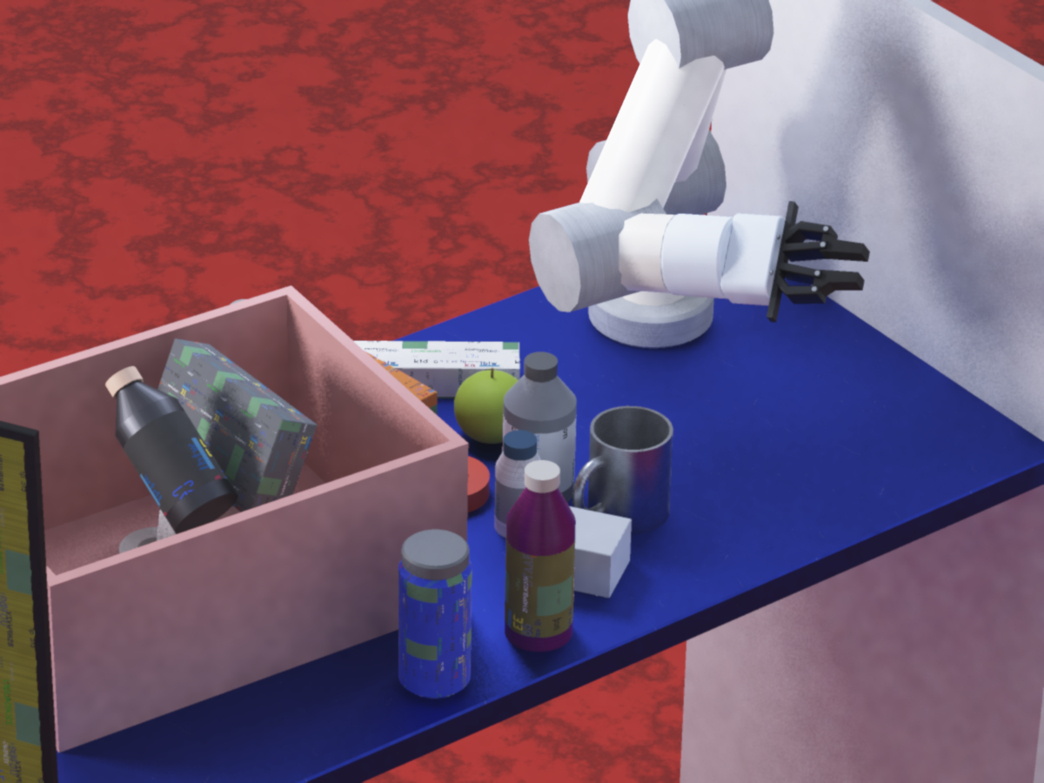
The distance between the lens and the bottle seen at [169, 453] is 352 cm.
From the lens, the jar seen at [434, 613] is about 348 cm away.
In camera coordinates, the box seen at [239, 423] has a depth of 357 cm.
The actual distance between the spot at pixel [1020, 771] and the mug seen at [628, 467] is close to 62 cm.
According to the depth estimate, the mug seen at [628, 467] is 370 cm from the camera.
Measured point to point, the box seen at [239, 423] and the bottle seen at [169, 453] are 8 cm apart.
